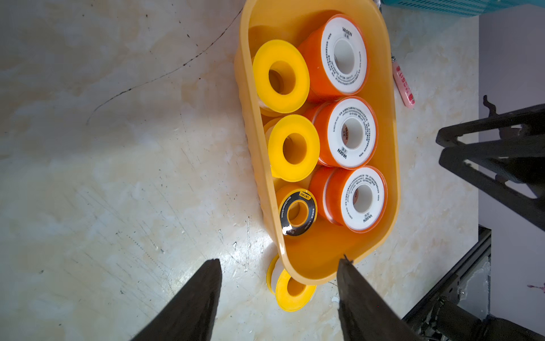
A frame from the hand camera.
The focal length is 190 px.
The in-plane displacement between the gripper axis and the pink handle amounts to 8in right and 2in up.
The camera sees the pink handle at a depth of 12in.
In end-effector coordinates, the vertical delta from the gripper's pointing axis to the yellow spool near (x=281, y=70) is 3in up.
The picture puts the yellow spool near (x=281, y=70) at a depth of 7in.
